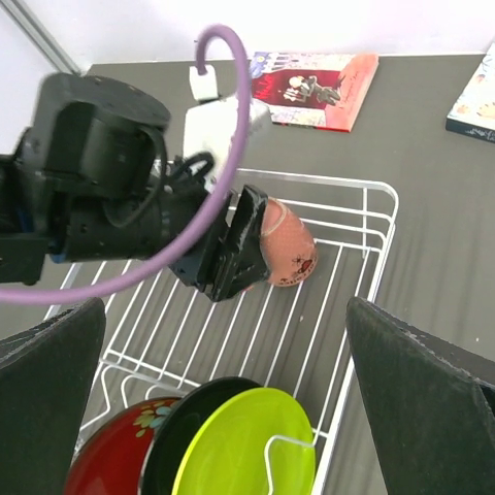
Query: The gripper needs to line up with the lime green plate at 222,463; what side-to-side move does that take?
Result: Left by 0.6 centimeters
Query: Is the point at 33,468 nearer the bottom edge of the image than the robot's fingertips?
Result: Yes
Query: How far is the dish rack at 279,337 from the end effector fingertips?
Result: 30.5 centimeters
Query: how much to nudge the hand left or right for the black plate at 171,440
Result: Left by 4.4 centimeters
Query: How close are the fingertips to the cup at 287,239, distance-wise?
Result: 24.6 centimeters
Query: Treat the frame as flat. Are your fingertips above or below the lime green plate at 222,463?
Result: Above
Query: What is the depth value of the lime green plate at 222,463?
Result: 30.3 centimeters
